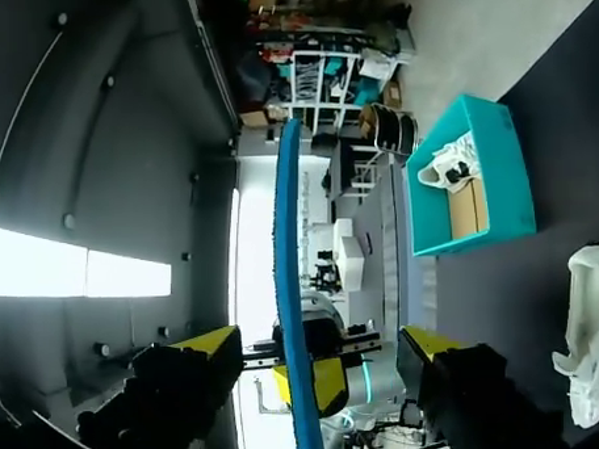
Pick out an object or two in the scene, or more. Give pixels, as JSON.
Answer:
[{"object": "insole", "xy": [287, 247]}]

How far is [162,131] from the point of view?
3.65 meters

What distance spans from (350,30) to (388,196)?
234.6cm

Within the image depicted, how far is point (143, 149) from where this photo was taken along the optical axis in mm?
3238

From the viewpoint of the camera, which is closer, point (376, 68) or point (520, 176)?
point (520, 176)

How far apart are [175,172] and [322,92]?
270.8cm

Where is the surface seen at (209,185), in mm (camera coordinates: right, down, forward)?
(-1778, -761, 5209)

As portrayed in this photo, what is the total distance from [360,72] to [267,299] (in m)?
3.98

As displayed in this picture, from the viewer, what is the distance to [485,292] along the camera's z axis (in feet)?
1.87

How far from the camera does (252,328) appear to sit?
187.59 inches

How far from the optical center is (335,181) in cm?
407.6

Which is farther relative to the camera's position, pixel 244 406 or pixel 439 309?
pixel 244 406

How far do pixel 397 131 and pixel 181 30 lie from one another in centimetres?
285.7

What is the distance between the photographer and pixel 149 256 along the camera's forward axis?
3.54 metres

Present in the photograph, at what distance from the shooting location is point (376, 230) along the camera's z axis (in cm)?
169.7

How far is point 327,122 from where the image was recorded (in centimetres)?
482.6

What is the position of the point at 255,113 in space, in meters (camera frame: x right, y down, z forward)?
(-0.809, -1.977, 4.618)

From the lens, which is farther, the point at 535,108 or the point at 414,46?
the point at 414,46
